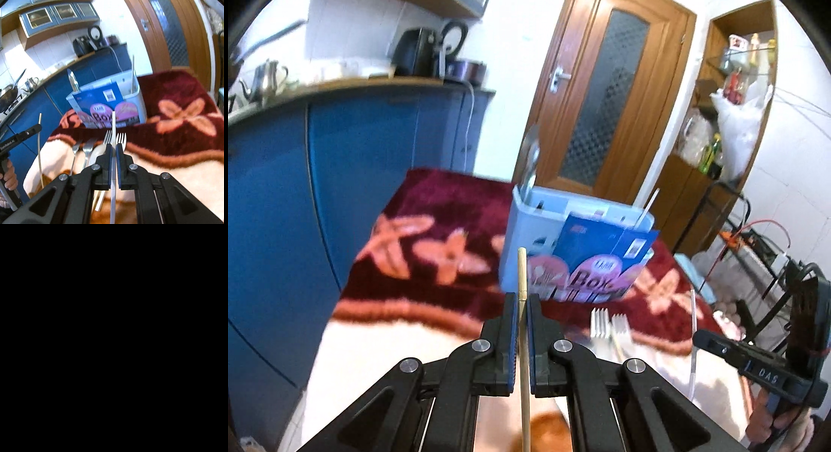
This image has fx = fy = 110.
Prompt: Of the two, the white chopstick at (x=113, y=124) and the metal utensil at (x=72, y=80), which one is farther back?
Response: the metal utensil

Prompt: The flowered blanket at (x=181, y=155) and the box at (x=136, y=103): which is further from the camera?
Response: the box

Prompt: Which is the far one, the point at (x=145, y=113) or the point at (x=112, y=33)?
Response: the point at (x=112, y=33)

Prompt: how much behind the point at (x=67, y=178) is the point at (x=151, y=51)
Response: 1101 mm

